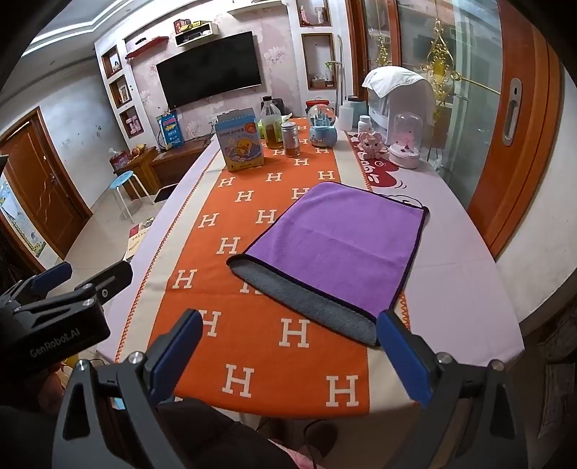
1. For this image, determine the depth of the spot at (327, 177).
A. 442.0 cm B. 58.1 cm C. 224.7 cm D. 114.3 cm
B
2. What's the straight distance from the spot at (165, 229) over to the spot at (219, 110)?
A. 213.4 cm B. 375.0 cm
A
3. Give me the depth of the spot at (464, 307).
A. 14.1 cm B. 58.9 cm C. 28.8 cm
C
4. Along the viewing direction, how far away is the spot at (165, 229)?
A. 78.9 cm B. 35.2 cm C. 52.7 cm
C
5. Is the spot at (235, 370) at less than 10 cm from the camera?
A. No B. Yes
A
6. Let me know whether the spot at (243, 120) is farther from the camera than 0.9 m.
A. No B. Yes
A
